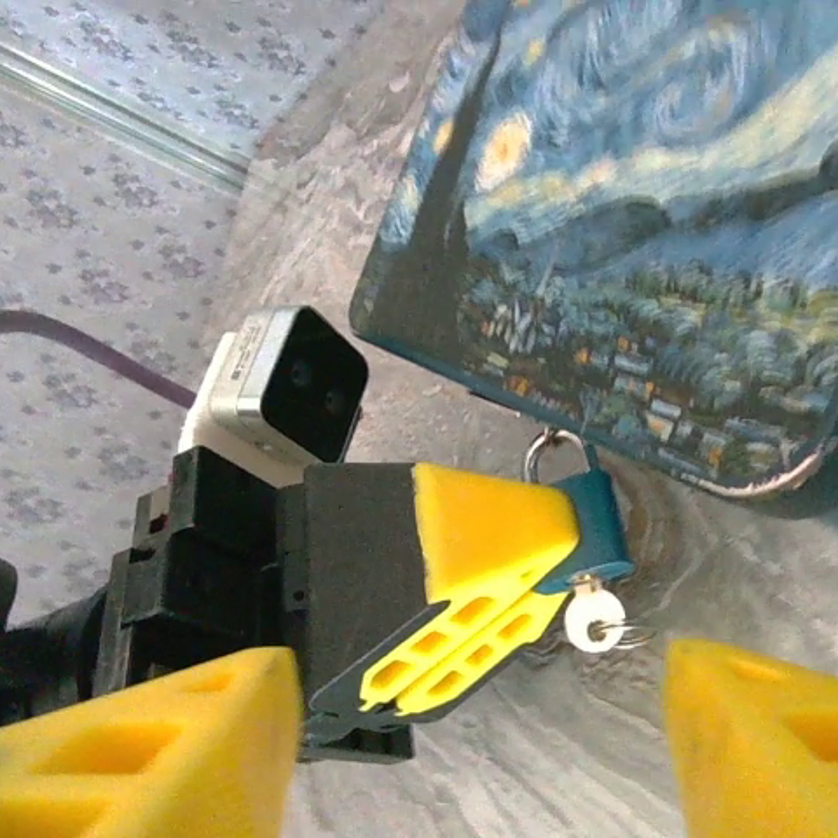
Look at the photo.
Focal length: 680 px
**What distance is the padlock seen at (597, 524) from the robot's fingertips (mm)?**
~71 mm.

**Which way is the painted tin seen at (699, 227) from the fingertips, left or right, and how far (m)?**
0.037 m to the right.

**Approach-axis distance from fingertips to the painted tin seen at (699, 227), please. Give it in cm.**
~5.0 cm.

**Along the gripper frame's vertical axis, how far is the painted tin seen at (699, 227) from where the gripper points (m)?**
0.051 m up.

